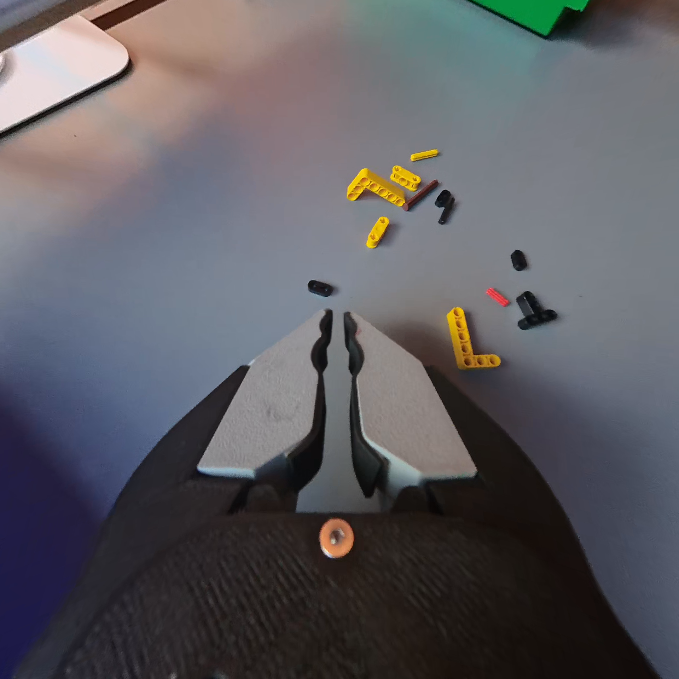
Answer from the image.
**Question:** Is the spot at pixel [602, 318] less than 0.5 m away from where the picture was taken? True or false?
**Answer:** true

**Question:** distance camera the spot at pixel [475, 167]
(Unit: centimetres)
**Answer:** ~23.5 cm

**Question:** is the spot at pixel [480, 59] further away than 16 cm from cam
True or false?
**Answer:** true

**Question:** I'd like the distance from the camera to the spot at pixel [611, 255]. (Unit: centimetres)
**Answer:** ~21.5 cm

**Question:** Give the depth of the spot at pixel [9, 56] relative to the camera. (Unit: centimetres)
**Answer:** ~22.6 cm

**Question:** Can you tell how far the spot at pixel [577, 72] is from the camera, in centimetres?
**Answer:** ~29.3 cm

